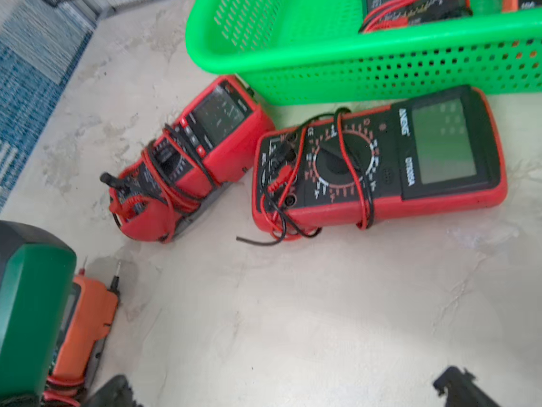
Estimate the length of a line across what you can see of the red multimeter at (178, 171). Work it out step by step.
True size ≈ 17.2 cm
Endpoints: (116, 224), (258, 105)
Apparent size = √((258 - 116)² + (224 - 105)²) = 185 px
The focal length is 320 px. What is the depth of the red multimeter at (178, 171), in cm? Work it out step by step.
Distance from the camera = focal length · true size / apparent size = 320 · 17.2 / 185 = 29.8 cm
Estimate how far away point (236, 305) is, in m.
0.287
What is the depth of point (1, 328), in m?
0.129
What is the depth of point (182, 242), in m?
0.341
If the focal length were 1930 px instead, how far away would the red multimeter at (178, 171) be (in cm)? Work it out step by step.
Distance from the camera = focal length · true size / apparent size = 1930 · 17.2 / 185 = 179.4 cm
